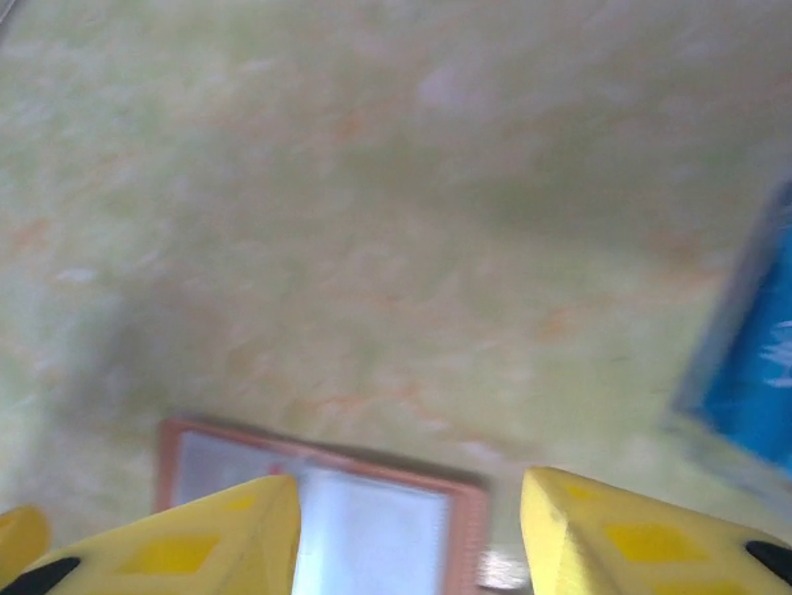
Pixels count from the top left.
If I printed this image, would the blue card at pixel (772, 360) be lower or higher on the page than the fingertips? higher
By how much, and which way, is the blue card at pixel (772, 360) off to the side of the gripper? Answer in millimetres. right 109 mm
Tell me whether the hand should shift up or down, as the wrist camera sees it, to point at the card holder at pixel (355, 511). down
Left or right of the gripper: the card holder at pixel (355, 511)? left
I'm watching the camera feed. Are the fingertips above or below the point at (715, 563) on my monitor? above
